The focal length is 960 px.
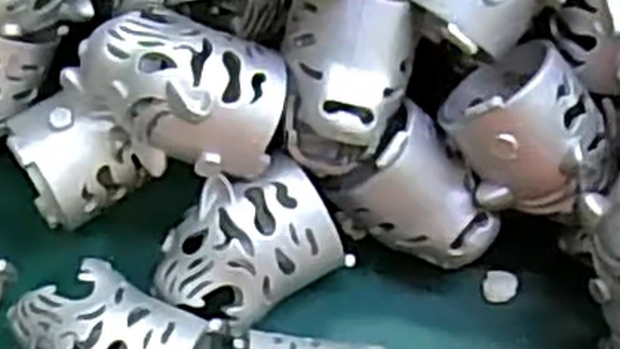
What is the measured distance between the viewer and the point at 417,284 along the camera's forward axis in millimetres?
304

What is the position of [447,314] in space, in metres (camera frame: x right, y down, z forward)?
(0.042, 0.043, 0.299)

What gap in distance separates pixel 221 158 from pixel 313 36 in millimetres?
42

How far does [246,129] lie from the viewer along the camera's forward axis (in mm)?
259

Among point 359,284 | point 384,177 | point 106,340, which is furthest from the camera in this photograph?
point 359,284

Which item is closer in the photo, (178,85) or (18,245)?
(178,85)

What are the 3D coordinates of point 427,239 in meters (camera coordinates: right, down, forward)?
(0.034, 0.019, 0.282)

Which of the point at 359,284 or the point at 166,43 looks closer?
the point at 166,43

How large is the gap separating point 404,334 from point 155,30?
119 mm

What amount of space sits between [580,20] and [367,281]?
0.329ft

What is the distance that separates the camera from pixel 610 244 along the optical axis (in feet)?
0.86

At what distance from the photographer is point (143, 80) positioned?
0.25 metres

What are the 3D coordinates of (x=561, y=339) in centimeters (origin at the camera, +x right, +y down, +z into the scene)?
(7.6, 5.0, 29.8)

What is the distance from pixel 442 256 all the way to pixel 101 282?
3.87 inches

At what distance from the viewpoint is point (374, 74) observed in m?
0.27

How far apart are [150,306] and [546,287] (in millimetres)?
125

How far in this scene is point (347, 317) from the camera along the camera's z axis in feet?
0.97

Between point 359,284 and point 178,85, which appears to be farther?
point 359,284

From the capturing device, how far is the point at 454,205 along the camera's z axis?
0.28 meters

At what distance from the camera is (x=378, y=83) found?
0.27 metres

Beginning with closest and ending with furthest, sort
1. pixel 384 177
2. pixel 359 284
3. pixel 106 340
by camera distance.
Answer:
pixel 106 340 < pixel 384 177 < pixel 359 284

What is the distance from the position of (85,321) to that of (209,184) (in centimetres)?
5.2

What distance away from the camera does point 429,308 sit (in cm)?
30.0
